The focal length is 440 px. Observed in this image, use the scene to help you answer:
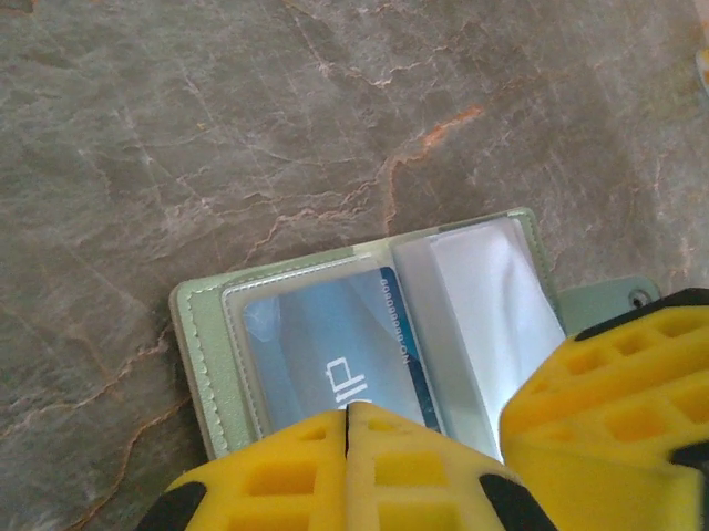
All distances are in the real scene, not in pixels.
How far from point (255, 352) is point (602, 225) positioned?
0.750 feet

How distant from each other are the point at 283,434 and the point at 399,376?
2.48 inches

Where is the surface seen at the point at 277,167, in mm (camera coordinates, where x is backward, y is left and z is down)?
(-133, 22, -30)

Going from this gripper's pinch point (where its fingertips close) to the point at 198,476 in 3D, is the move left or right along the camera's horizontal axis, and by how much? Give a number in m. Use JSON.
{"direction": "left", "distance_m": 0.023}

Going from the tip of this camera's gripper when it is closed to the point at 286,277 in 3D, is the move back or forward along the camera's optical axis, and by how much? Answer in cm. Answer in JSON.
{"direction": "forward", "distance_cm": 2.6}

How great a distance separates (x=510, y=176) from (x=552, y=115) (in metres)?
0.071

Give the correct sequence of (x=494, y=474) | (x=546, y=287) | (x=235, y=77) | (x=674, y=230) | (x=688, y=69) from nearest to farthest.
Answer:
(x=494, y=474), (x=235, y=77), (x=546, y=287), (x=674, y=230), (x=688, y=69)

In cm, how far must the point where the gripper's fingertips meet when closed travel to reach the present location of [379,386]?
3.5

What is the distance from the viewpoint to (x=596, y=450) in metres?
0.086

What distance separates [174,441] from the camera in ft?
0.330

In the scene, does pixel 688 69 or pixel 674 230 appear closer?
pixel 674 230

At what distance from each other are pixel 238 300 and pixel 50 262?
42 millimetres

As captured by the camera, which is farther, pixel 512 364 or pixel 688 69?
pixel 688 69

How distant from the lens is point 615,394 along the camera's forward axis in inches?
4.10

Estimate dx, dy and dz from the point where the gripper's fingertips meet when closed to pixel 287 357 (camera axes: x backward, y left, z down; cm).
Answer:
(-2.1, 1.7, -1.1)

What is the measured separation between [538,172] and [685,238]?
193mm

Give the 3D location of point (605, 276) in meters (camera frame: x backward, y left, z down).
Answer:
(-0.242, -0.143, 0.005)

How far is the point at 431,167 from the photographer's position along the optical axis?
17.5cm

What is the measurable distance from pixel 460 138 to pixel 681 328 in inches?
4.47

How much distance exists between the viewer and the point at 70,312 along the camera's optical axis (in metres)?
0.094

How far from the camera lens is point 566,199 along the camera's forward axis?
9.25 inches

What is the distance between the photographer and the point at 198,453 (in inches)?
4.06

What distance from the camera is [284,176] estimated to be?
134 millimetres

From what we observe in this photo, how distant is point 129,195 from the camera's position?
10.7 centimetres

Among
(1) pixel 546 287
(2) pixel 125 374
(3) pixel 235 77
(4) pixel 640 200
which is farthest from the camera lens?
(4) pixel 640 200

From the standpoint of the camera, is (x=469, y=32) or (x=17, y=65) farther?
(x=469, y=32)

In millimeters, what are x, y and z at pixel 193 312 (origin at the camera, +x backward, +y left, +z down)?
(-104, 37, 11)
